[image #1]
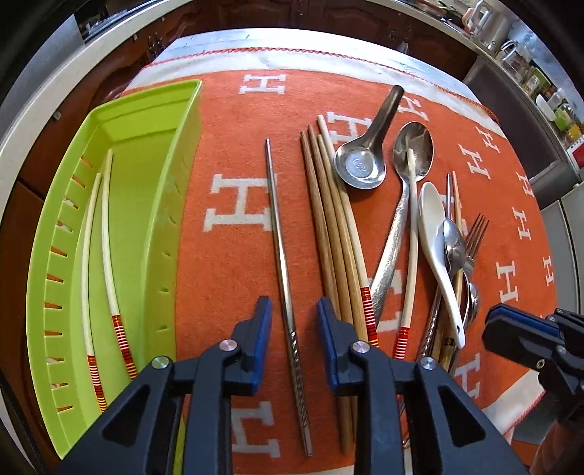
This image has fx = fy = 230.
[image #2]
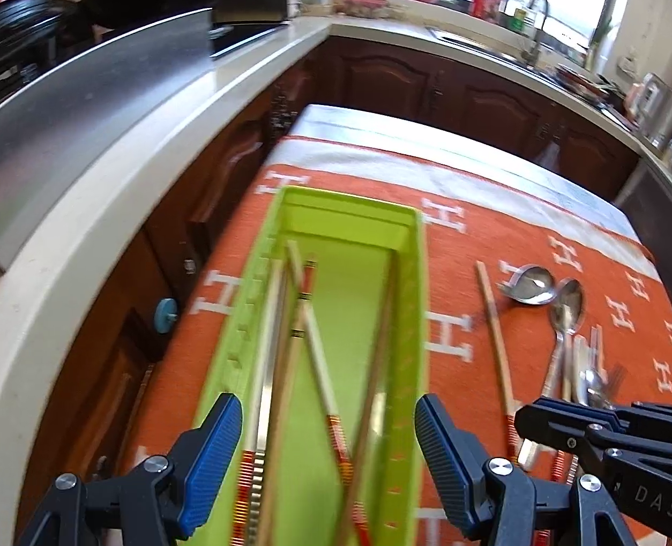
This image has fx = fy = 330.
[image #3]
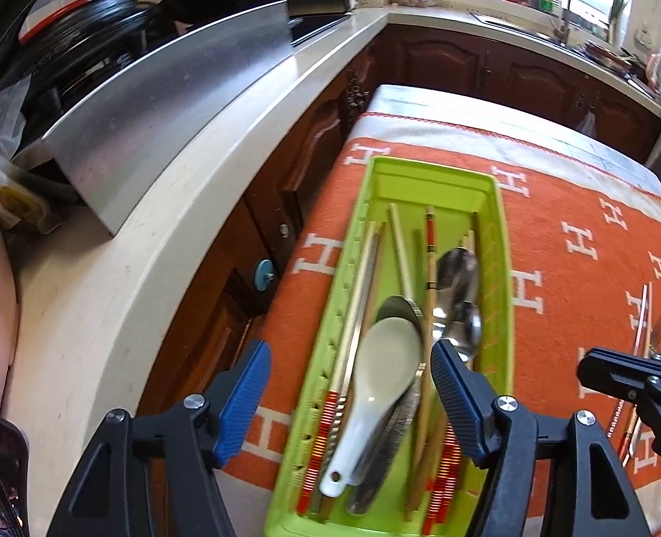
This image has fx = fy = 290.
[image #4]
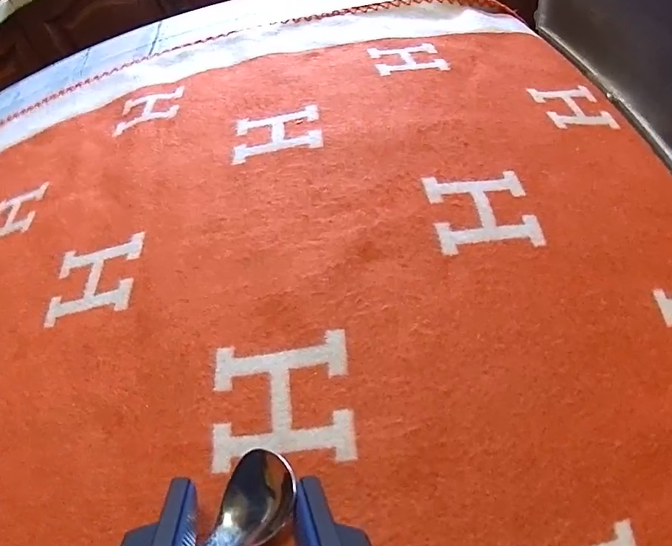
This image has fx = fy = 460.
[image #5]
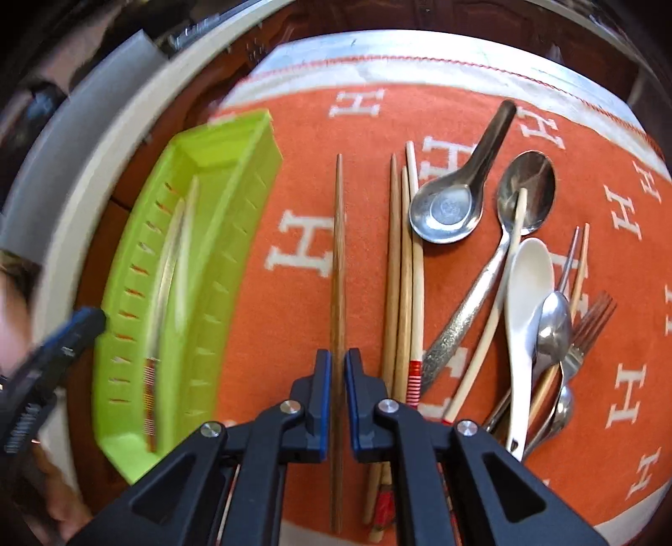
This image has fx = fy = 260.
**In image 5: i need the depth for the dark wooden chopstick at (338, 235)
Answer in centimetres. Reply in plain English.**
From the lens, the dark wooden chopstick at (338, 235) is about 15.4 cm away.

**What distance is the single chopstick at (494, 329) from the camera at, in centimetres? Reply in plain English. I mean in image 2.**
The range from the camera to the single chopstick at (494, 329) is 25.6 cm.

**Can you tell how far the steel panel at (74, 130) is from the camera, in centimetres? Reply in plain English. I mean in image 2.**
Along the camera's viewing axis, the steel panel at (74, 130) is 16.6 cm out.

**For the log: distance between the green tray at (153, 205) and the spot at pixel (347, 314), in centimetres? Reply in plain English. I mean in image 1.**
The distance separating the green tray at (153, 205) and the spot at pixel (347, 314) is roughly 11.9 cm.

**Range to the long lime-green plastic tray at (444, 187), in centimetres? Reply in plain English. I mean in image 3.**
The long lime-green plastic tray at (444, 187) appears at a camera distance of 24.9 cm.

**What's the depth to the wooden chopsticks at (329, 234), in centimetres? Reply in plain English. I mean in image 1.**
From where the picture was taken, the wooden chopsticks at (329, 234) is about 14.2 cm away.

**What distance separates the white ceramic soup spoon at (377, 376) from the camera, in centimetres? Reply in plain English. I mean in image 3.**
The estimated depth of the white ceramic soup spoon at (377, 376) from the camera is 17.6 cm.

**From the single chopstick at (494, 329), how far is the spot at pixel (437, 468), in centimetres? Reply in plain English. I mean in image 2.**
The spot at pixel (437, 468) lies at a distance from the single chopstick at (494, 329) of about 20.3 cm.

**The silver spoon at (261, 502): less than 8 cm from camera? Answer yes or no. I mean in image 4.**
No

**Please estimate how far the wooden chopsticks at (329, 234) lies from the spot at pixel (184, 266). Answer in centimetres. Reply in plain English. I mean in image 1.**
Taking depth into account, the wooden chopsticks at (329, 234) and the spot at pixel (184, 266) are 9.4 cm apart.

